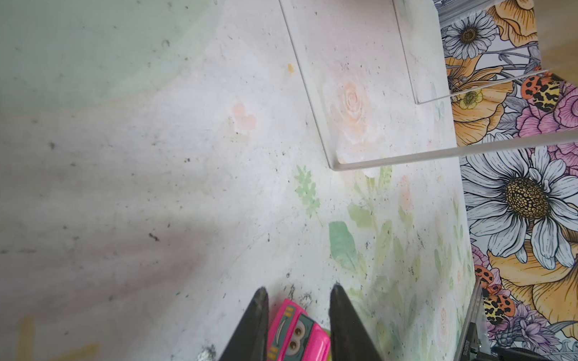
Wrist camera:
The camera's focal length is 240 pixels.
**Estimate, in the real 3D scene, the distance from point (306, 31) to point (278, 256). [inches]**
Around 6.3 in.

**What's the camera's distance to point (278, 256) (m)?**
Around 0.149 m.

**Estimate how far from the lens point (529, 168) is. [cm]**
Around 59.7 cm.

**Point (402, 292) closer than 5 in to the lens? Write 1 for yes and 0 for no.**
0

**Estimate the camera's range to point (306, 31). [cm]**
Around 18.7 cm.

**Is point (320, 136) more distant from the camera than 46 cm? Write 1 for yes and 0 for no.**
0

